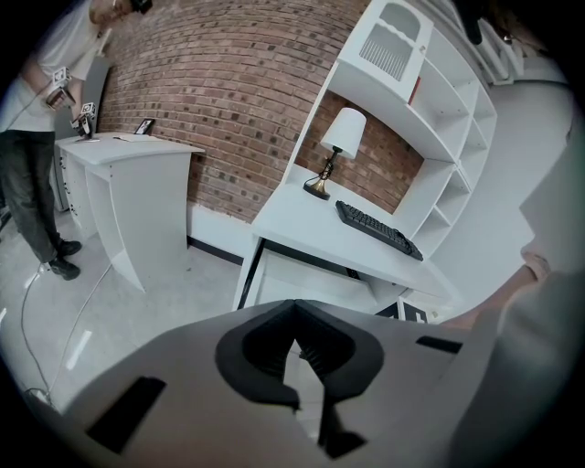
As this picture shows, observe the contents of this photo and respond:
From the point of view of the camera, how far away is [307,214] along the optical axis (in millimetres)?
329

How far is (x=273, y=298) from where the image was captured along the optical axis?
32.9 cm

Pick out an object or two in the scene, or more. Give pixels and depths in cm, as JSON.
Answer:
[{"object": "lamp", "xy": [340, 145], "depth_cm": 44.2}]

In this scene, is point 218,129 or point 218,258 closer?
point 218,129

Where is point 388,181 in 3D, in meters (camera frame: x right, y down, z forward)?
(0.618, -0.334, 0.748)

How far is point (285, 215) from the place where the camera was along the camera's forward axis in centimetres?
27.1

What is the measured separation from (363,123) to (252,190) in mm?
679

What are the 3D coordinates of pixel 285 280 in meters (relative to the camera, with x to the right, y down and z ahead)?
(-0.019, 0.133, 0.381)

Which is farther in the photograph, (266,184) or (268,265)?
(266,184)

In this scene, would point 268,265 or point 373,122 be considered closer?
point 268,265

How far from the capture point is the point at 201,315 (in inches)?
25.66

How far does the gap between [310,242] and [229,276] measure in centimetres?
93.8

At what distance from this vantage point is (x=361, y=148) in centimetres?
66.7

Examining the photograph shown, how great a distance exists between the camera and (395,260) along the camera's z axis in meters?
0.320

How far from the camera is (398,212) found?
726 millimetres

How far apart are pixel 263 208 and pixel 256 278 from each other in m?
0.139

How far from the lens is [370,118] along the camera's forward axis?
1.878 feet

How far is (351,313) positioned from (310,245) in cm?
13.5
